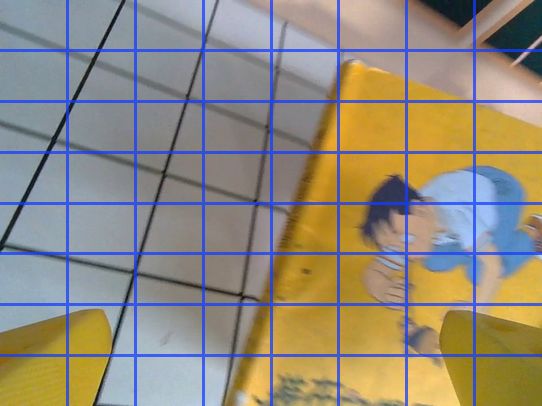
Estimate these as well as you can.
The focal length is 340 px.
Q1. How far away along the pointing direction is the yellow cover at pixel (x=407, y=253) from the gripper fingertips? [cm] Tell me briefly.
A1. About 5.6 cm, forward only.

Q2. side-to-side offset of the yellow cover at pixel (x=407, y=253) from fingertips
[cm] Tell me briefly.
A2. Something like 6.0 cm right.

